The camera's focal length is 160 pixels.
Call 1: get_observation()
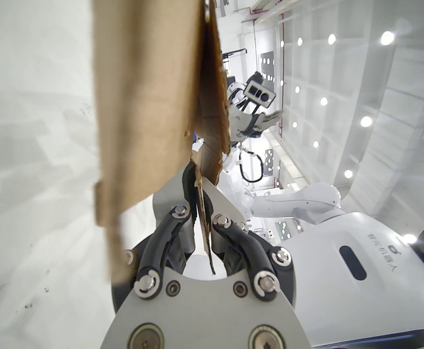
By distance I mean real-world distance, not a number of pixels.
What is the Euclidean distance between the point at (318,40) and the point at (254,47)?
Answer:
2.47 m
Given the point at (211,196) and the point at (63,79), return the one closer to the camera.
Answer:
The point at (211,196)
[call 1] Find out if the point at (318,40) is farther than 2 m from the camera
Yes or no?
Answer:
Yes
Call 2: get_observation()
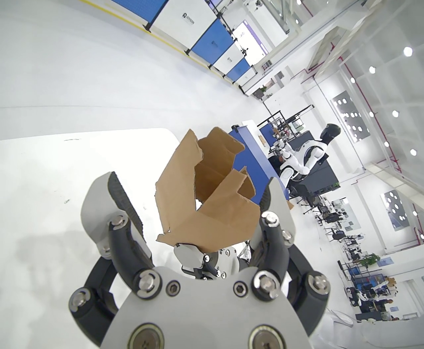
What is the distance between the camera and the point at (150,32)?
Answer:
2.83 m
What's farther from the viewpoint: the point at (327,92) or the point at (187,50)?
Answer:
The point at (327,92)
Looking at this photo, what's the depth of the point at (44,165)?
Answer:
0.28 m
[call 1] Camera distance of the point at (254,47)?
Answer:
6.42 m
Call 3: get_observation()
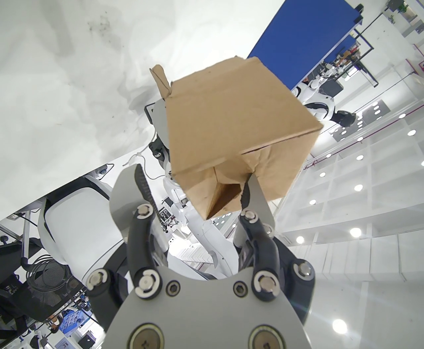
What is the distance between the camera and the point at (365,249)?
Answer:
4.00 m
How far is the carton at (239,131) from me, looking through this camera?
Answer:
0.11 m
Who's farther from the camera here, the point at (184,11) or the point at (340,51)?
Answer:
The point at (340,51)
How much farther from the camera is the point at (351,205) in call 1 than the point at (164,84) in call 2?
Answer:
3.04 m
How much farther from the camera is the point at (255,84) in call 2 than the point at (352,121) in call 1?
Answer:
1.43 m
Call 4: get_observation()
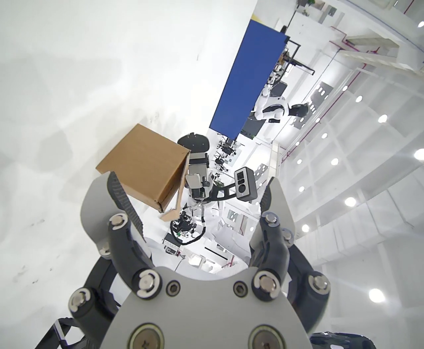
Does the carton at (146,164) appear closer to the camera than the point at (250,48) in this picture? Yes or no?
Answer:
Yes
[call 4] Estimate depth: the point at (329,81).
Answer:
6.22 m
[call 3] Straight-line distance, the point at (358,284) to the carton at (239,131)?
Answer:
6.14 m
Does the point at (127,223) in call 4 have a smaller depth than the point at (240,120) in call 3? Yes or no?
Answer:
Yes
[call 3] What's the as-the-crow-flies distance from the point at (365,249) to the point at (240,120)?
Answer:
6.14 m
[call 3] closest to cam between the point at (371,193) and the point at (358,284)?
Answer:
The point at (358,284)
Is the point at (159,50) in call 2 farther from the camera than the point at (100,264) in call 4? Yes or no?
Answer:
Yes
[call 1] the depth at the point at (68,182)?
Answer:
0.20 m
